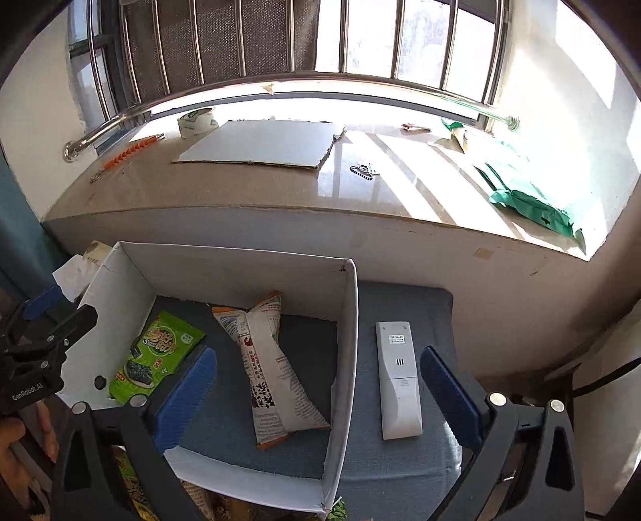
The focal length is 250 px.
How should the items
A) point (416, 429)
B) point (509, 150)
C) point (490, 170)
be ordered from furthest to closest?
1. point (509, 150)
2. point (490, 170)
3. point (416, 429)

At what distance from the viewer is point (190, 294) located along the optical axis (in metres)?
0.303

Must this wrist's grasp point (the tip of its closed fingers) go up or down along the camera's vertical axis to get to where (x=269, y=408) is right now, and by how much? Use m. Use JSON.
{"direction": "down", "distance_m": 0.089}

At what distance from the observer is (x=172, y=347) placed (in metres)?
0.269

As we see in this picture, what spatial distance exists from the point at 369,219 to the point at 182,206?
23.3 centimetres

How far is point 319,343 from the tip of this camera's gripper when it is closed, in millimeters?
169

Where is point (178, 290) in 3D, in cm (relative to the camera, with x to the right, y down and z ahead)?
(-18.9, 1.9, 30.1)

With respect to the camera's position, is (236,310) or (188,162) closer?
(236,310)

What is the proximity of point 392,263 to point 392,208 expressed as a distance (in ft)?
0.257

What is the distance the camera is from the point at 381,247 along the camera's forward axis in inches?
11.67

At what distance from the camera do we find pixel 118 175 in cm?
36.6

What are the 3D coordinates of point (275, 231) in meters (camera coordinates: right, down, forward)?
(-0.048, -0.055, 0.291)

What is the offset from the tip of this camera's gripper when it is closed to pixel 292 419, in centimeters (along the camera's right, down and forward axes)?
(-2.4, 10.2, 8.1)

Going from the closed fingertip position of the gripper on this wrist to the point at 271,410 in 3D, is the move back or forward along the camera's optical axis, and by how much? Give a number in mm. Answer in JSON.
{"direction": "forward", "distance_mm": 79}

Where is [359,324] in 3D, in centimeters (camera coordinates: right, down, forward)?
(5.6, 6.1, 31.1)

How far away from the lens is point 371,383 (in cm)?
26.5

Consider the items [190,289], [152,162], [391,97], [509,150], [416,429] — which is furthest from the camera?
[391,97]

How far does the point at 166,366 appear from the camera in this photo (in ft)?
0.828

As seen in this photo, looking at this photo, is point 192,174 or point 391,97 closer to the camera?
point 192,174

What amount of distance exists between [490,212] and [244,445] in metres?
0.430

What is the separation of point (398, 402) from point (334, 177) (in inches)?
11.12

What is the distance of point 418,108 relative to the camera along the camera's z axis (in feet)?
1.878

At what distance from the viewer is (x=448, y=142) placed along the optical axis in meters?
0.426

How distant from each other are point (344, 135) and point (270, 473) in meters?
0.522

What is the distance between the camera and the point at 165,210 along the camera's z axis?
0.279 metres

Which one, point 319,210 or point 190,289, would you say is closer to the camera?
point 319,210

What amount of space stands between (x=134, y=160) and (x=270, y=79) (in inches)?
15.11
